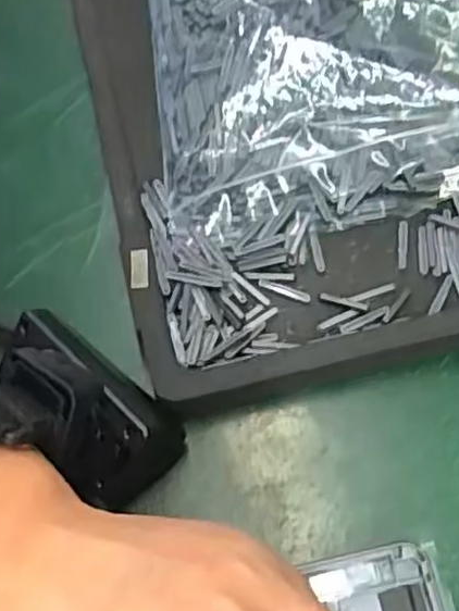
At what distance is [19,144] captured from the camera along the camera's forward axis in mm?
350

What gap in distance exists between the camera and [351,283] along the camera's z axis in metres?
0.28

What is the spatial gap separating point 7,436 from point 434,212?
182 mm

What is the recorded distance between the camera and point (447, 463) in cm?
26.3

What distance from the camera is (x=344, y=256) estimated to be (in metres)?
0.29

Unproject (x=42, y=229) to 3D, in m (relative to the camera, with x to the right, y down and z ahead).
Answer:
(-0.079, -0.032, 0.323)

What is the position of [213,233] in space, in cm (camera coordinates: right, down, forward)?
(-0.5, -2.8, 29.4)

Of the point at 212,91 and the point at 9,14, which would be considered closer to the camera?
the point at 212,91

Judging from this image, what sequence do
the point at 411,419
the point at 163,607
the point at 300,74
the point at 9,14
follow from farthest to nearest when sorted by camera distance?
the point at 9,14 → the point at 300,74 → the point at 411,419 → the point at 163,607

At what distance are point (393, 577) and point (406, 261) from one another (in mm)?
122

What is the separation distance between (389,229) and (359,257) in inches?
0.69

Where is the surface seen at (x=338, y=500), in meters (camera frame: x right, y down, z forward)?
(0.040, 0.072, 0.260)

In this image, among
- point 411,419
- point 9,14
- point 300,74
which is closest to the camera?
point 411,419

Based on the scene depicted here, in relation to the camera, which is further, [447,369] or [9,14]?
[9,14]

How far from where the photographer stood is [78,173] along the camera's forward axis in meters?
0.34

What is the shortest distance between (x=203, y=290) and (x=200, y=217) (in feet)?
0.11

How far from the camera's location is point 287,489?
0.862ft

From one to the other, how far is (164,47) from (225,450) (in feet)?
0.58

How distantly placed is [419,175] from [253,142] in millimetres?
69

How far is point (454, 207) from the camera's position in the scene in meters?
0.29

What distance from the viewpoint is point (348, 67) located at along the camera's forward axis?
299mm

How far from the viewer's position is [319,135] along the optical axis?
0.29 meters

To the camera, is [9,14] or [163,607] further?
[9,14]
